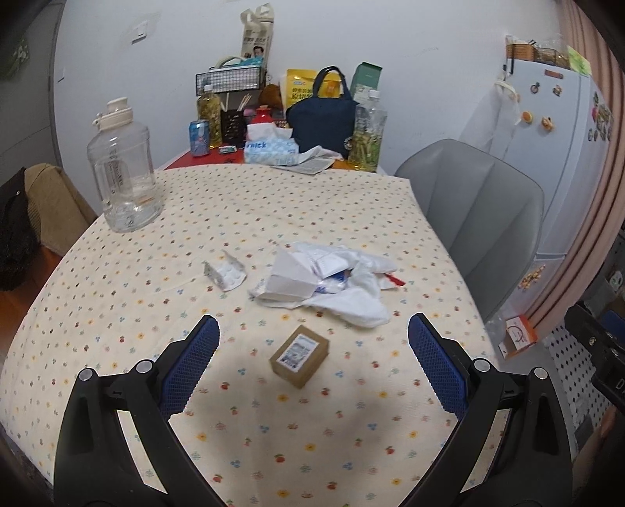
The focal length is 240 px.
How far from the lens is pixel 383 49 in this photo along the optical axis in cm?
71.1

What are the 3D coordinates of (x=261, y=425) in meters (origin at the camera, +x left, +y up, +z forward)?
(0.041, -0.142, 0.153)

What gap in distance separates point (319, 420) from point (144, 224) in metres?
0.398

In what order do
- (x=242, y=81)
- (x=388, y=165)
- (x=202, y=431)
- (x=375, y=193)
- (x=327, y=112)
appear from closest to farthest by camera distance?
(x=202, y=431) → (x=375, y=193) → (x=327, y=112) → (x=242, y=81) → (x=388, y=165)

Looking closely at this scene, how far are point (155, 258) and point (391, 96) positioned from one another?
1044mm

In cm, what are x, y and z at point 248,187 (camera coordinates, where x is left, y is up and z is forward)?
(13.3, 13.0, 48.1)

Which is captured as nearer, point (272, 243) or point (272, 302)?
point (272, 302)

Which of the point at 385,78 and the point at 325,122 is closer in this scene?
the point at 325,122

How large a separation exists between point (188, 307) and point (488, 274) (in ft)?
2.094

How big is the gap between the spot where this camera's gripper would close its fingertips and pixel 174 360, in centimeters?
7.9

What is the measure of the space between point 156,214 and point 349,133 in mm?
551

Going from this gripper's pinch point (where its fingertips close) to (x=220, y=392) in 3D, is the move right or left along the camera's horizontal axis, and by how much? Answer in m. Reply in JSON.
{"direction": "left", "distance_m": 0.079}

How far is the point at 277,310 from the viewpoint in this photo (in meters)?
0.250

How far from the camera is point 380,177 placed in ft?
1.931

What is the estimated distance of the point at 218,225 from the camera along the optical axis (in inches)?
14.40

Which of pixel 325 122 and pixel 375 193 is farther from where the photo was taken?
pixel 325 122

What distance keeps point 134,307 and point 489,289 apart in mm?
699

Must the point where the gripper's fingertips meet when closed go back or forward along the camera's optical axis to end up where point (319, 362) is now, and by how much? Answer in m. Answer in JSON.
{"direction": "forward", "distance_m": 0.065}

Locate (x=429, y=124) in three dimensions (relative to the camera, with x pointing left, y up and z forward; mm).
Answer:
(-547, 587, 919)

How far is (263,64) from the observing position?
691mm

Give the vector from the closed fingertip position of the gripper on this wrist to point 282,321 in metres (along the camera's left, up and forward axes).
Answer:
(0.030, -0.040, 0.109)

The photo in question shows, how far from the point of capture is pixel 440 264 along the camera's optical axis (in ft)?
1.104

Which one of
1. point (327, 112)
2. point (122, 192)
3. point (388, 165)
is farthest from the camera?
point (388, 165)

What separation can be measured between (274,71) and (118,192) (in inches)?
32.18

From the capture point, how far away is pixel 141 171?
311 mm

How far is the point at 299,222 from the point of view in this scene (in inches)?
15.25

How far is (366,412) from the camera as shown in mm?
169
